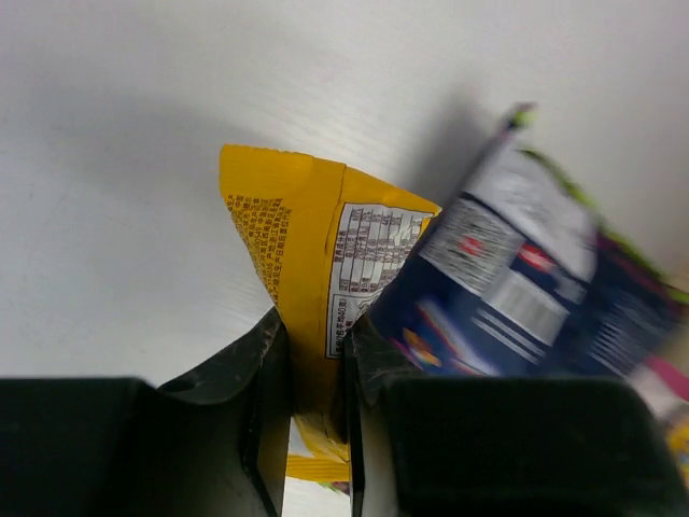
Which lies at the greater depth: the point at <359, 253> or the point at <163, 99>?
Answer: the point at <163, 99>
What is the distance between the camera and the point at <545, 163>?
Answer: 22.4cm
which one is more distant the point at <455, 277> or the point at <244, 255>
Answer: the point at <244, 255>
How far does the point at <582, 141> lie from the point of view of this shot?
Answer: 26.1cm
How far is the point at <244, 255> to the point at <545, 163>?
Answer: 16.9cm
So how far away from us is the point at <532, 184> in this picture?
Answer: 20.9cm
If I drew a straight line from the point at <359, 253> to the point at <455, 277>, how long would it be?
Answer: 10.3cm
